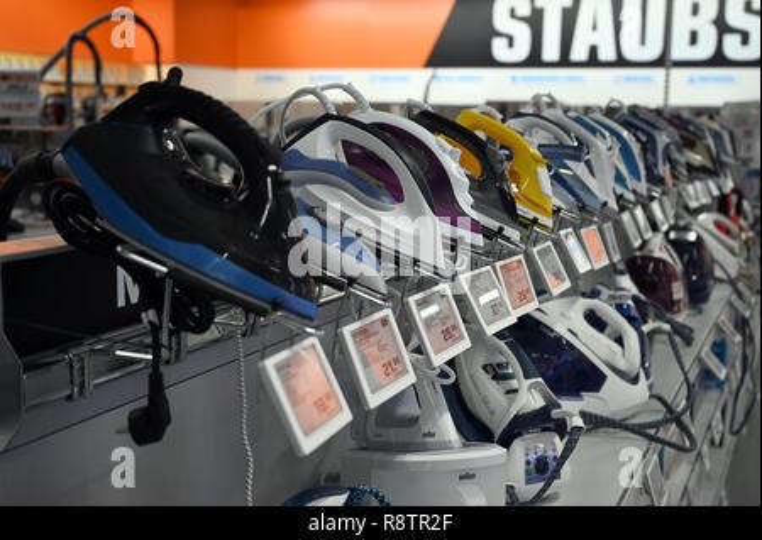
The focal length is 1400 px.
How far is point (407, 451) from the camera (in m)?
1.880
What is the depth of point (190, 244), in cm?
132.7
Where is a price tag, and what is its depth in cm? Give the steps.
Location: (305, 395)
Endpoints: (290, 349), (322, 442)
Size in pixels = √((322 - 290)² + (442 - 349)²) = 98 px
Real size ≈ 9.9 cm
Depth = focal length × real size / size in pixels = 1400 × 9.9 / 98 = 141.4 cm
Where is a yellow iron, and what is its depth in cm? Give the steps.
Location: (519, 170)
Endpoints: (469, 109), (552, 227)
Size in pixels = √((552 - 469)² + (227 - 109)²) = 144 px
Real size ≈ 22.1 cm
Depth = focal length × real size / size in pixels = 1400 × 22.1 / 144 = 214.9 cm
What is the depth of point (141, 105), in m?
1.354
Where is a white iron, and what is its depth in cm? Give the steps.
Location: (356, 188)
Endpoints: (273, 104), (449, 263)
Size in pixels = √((449 - 273)² + (263 - 104)²) = 237 px
Real size ≈ 28.5 cm
Depth = focal length × real size / size in pixels = 1400 × 28.5 / 237 = 168.4 cm
